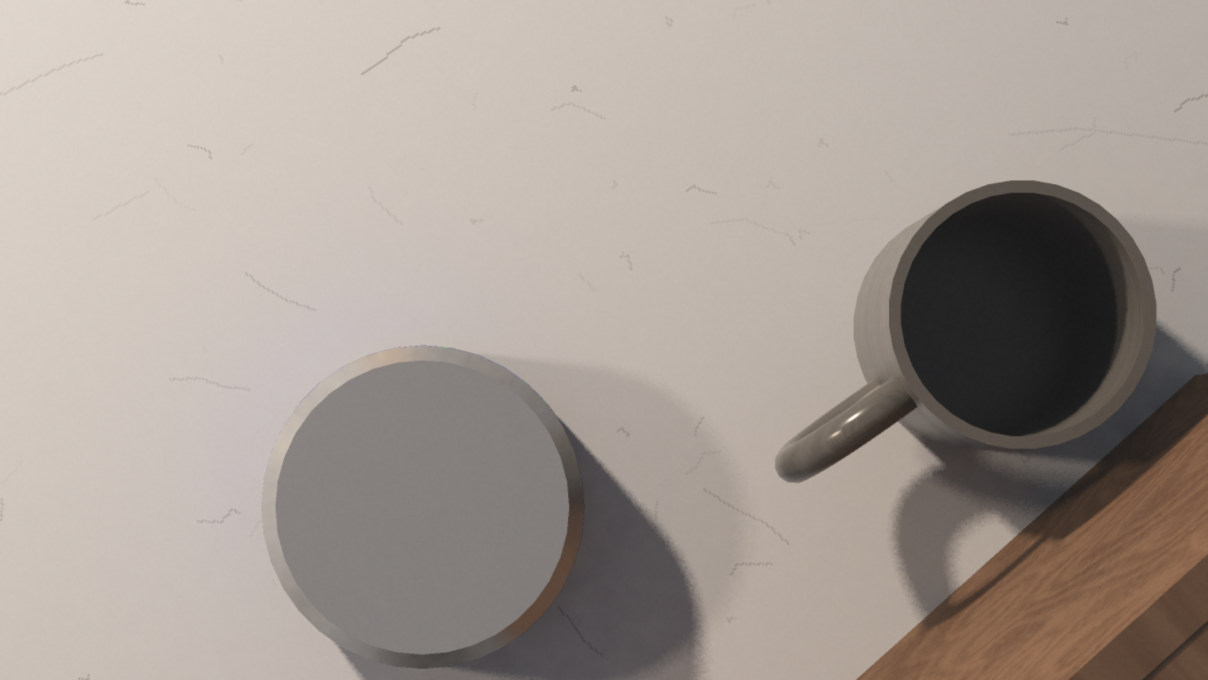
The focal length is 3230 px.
5 inches of clearance, enough for the can seen at <423, 506>? Write 1 for yes and 0 for no.
=> 1
Depth of the can seen at <423, 506> from the viewer? Answer in inches. Use a full sentence.
=> Along the camera's viewing axis, the can seen at <423, 506> is 33.4 inches out.
Need depth of the mug seen at <993, 328> from the camera. Answer in inches. Use a full sentence.
=> The estimated depth of the mug seen at <993, 328> from the camera is 34.8 inches.
